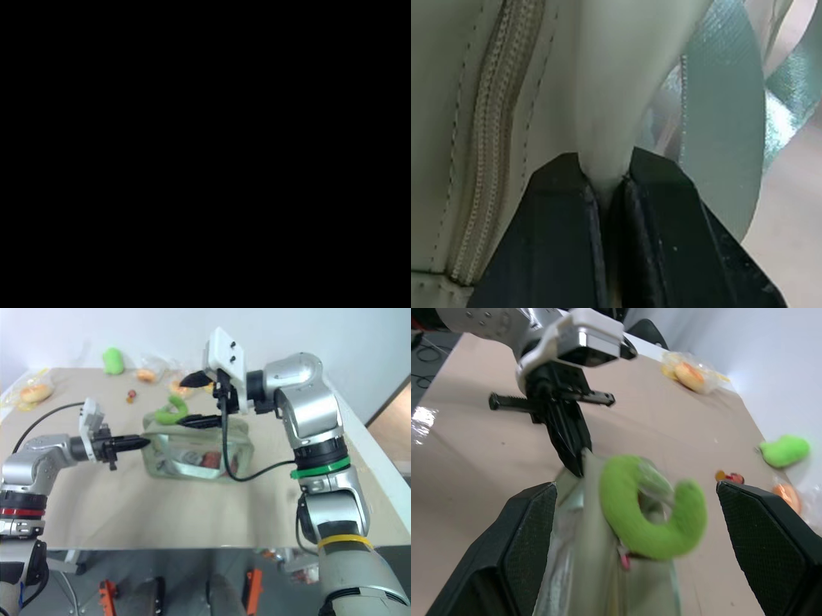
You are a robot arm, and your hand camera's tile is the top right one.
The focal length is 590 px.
**Kindly provide the distance between the zipper near <509, 64> and pixel <600, 252>.
(A) 4.5 cm
(B) 2.5 cm**
A

**Range to pixel <577, 38>?
(A) 9.5 cm
(B) 2.2 cm
(C) 4.5 cm
(D) 20.0 cm**
A

**How much further from the camera does the zipper near <509, 64> appear to be than pixel <600, 252>?
(A) 2.0 cm
(B) 3.2 cm**
B

**is the camera less than 20 cm away from pixel <461, 5>
(A) Yes
(B) No**
A

**Depth estimate for pixel <616, 181>, please.
(A) 13.2 cm
(B) 8.9 cm
(C) 19.7 cm**
B

**need distance pixel <577, 38> to pixel <461, 5>
(A) 2.1 cm
(B) 4.2 cm
(C) 8.6 cm**
A

**Please verify whether the lens is less than 6.8 cm from pixel <480, 39>.
(A) Yes
(B) No**
B

